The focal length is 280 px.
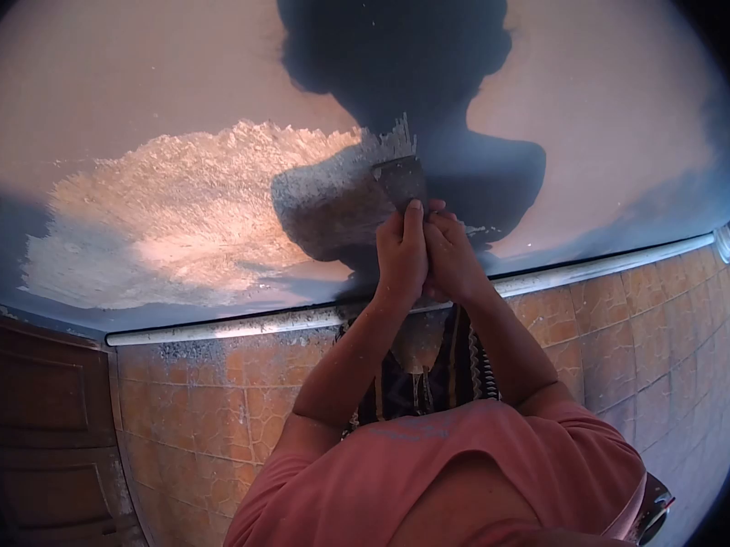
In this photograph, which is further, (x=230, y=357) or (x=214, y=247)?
(x=230, y=357)

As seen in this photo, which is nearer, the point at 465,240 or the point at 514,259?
the point at 465,240

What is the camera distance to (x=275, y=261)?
540 millimetres

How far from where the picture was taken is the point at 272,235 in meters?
0.446

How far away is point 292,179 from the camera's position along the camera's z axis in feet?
1.062

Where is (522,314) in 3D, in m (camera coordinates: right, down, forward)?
(0.512, 0.127, 0.800)

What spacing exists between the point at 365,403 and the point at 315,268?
0.314 metres

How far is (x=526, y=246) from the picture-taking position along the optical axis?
624 millimetres

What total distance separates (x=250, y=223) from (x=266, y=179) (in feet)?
0.354

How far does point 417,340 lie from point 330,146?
672 millimetres

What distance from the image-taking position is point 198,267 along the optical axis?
0.506 m

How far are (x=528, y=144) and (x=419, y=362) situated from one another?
69.1 centimetres

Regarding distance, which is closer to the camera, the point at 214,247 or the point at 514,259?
the point at 214,247

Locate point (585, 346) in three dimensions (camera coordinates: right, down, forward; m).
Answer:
(0.757, 0.239, 0.712)

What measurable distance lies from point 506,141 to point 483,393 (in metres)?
0.448

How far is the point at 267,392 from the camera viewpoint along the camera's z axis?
2.806 ft

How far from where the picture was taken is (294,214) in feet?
1.308

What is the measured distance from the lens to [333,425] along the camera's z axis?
13.18 inches

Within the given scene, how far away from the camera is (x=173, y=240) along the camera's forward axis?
38.9 cm

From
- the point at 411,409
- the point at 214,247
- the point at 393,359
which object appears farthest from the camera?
the point at 393,359

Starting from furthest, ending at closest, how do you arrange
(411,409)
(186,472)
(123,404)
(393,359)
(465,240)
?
(123,404) > (186,472) > (393,359) > (411,409) > (465,240)

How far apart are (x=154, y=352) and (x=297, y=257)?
980 mm

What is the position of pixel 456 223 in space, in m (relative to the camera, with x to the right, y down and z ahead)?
(0.106, -0.057, 0.308)
